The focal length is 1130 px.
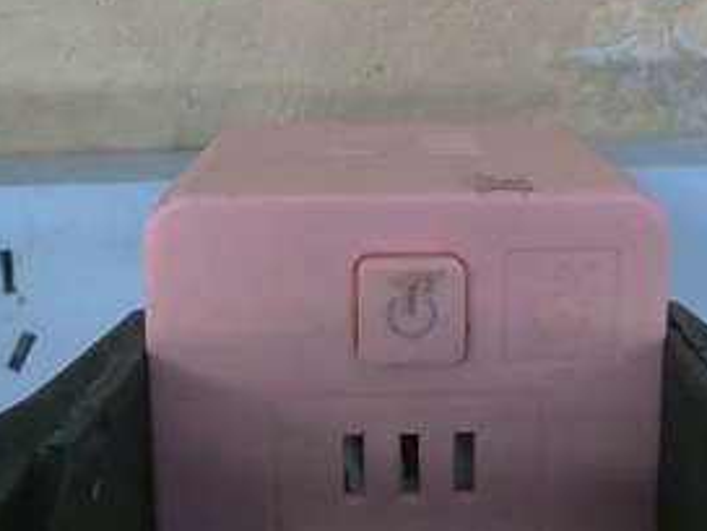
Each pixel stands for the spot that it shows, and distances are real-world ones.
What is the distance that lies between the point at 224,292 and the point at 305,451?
20mm

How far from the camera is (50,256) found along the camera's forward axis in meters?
0.19

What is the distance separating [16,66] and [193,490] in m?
0.11

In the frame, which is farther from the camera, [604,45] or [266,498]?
[604,45]

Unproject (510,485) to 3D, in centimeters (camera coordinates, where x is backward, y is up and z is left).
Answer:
(-12.8, -2.4, -1.8)

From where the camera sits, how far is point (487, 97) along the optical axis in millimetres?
206

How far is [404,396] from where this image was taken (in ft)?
0.41

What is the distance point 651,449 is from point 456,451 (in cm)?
2.2

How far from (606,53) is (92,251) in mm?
97

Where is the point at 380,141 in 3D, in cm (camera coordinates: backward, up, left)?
(-15.3, 1.7, -0.4)

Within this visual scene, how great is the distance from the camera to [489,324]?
0.12m

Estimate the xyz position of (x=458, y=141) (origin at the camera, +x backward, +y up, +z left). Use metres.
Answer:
(-0.152, 0.017, -0.014)

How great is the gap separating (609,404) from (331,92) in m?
0.10

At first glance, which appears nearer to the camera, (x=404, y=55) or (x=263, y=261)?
(x=263, y=261)

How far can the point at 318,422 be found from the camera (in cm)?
12.6

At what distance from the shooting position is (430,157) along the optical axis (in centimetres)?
14.1

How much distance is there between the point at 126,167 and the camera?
197 millimetres

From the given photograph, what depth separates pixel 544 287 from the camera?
0.400 ft

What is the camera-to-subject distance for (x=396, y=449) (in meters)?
0.13

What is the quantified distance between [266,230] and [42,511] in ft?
0.13

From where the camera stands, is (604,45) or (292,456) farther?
(604,45)
